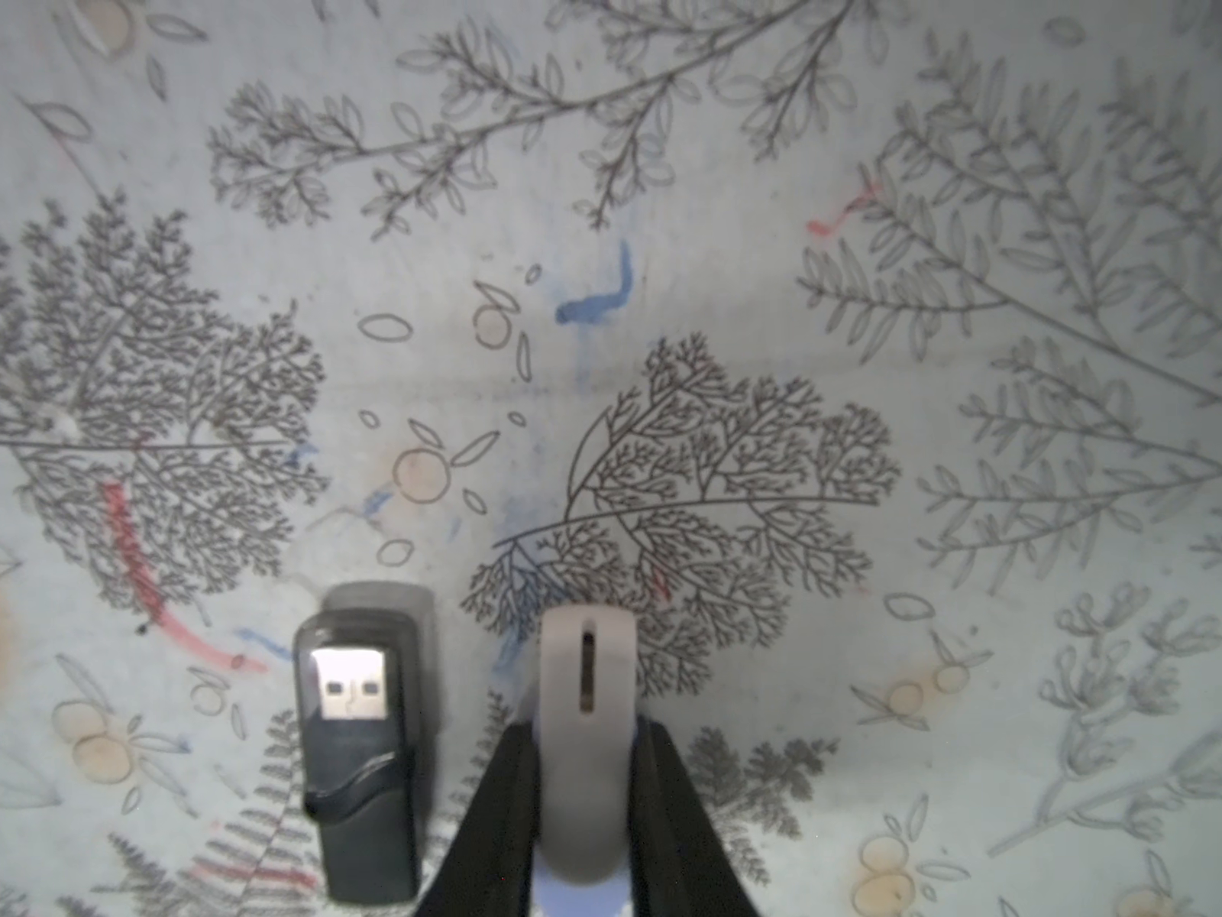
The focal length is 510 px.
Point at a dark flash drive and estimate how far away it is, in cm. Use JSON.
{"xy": [358, 647], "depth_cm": 8.5}
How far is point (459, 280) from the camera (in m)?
0.079
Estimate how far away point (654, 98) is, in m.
0.074
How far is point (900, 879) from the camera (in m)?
0.105
